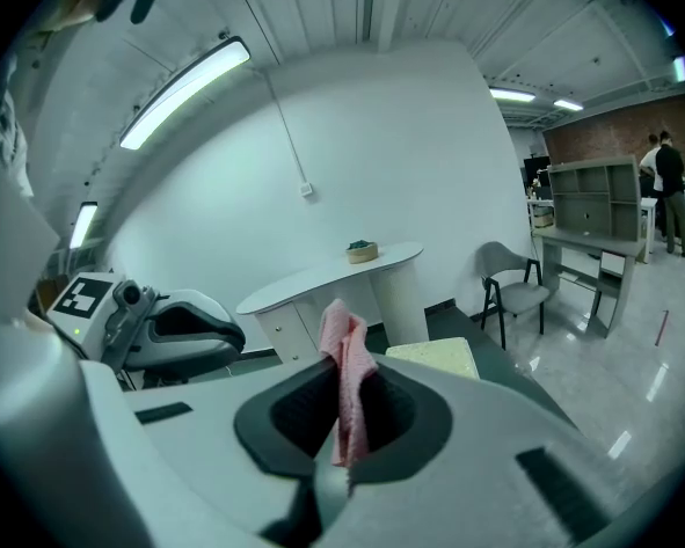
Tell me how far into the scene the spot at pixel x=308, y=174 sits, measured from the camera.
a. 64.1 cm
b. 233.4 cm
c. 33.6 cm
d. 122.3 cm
d
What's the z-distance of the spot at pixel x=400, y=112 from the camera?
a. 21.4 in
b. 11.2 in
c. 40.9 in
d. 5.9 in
c
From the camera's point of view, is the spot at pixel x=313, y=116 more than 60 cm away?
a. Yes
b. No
a
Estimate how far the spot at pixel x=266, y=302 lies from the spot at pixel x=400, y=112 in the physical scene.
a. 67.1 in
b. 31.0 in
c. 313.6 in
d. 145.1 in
a
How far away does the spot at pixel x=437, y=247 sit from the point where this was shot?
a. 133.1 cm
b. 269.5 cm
a
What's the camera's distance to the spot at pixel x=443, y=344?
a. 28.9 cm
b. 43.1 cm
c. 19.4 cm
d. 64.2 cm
d
